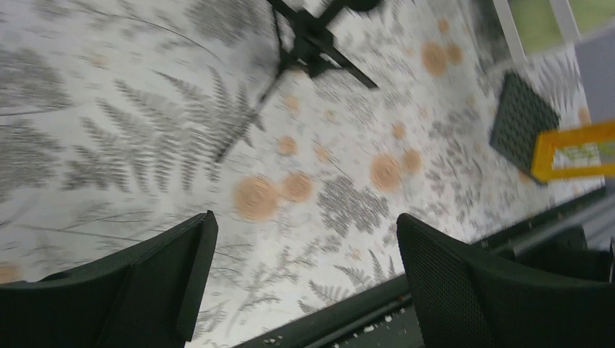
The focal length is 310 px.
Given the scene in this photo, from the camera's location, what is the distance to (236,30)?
0.282 meters

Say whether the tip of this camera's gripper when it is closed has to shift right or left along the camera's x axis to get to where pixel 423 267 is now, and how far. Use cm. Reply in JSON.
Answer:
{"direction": "right", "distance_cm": 4.4}

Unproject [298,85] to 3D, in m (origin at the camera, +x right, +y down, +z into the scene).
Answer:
(-0.010, -0.090, 0.304)

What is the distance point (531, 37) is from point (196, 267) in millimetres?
459

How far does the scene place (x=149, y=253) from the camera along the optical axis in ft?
0.304

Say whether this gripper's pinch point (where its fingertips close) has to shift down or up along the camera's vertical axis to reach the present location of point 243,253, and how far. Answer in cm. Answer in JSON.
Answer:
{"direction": "down", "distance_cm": 4.6}

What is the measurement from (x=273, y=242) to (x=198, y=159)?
9.6 cm

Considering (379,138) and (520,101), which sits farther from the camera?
(520,101)

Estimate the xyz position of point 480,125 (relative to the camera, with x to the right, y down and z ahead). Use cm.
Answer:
(23.2, -7.0, 41.9)

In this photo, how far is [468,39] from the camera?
0.427 meters

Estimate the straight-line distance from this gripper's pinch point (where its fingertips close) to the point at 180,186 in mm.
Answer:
141

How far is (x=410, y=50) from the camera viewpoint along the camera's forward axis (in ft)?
1.232

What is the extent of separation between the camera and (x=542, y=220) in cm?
46.4

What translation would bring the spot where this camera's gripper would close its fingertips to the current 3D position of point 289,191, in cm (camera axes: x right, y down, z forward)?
(-1.6, -0.5, 13.9)

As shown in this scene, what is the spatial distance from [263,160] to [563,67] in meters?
0.572

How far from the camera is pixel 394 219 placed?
1.109 feet

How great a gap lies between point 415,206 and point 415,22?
0.749ft

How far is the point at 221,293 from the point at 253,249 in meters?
0.043

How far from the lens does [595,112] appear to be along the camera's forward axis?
56.7 cm

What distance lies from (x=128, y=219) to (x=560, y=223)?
0.579 m

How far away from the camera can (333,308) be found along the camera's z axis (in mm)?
298

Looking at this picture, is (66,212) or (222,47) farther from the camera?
(222,47)

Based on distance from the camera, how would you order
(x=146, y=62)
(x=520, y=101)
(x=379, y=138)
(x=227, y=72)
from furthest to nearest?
(x=520, y=101)
(x=379, y=138)
(x=227, y=72)
(x=146, y=62)

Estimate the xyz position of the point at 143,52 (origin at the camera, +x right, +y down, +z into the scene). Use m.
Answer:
(-0.132, -0.099, 0.246)

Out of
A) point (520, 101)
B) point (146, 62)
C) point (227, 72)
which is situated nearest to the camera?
point (146, 62)

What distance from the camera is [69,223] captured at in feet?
0.701

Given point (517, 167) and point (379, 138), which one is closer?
point (379, 138)
